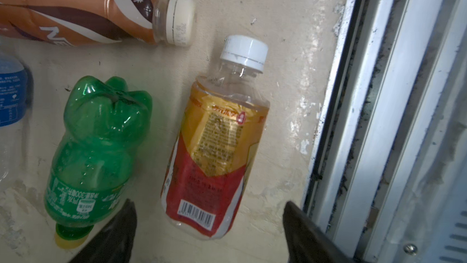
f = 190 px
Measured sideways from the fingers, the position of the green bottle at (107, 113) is 0.067 m to the left.
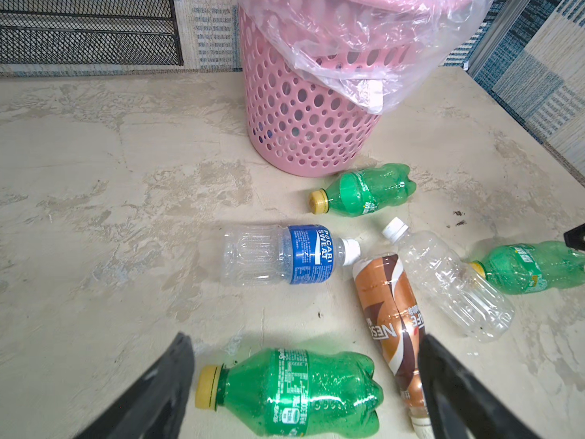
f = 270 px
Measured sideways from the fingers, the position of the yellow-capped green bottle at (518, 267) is 0.279 m to the right.
